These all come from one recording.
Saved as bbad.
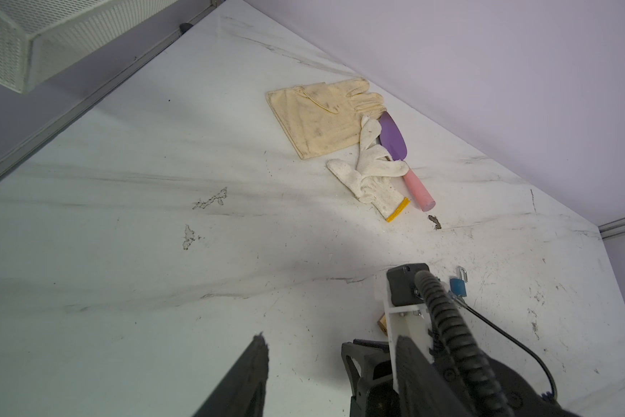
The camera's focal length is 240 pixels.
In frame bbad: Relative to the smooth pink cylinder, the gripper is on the left.
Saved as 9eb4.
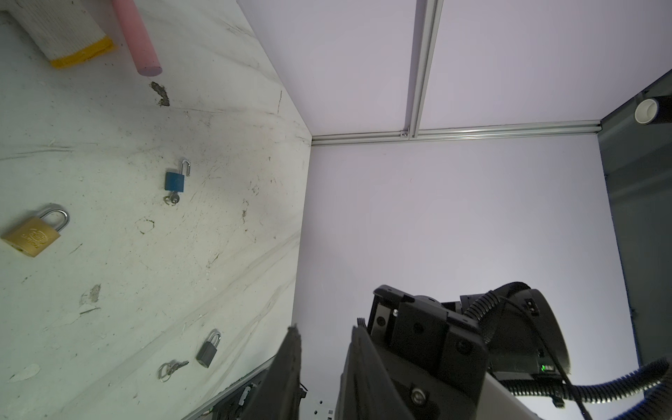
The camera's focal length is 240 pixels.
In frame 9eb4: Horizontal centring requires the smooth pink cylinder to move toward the right.
